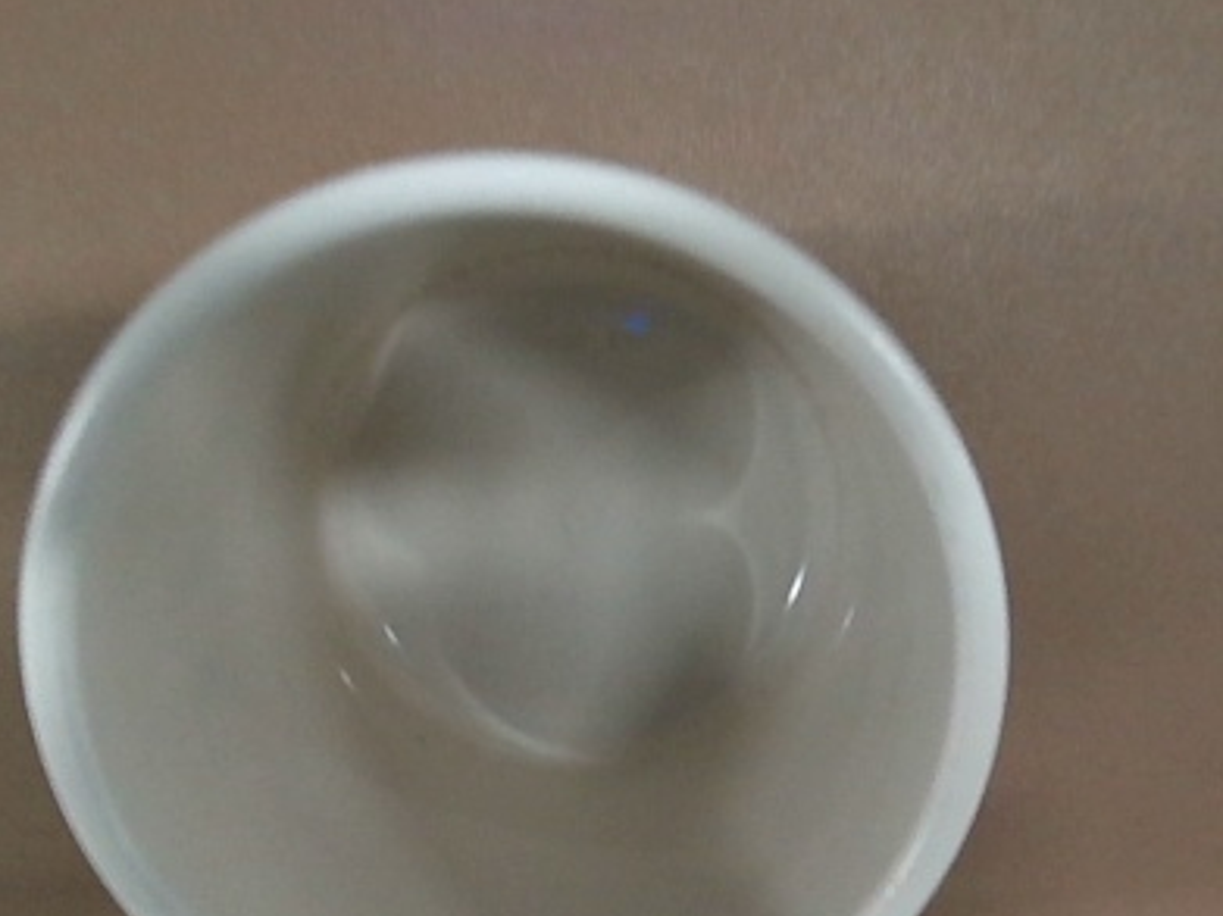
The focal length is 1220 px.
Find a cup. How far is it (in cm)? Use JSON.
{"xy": [520, 611], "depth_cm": 20.3}
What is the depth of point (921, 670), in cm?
14.5
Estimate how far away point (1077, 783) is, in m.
0.211
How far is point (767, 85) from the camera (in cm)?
18.3
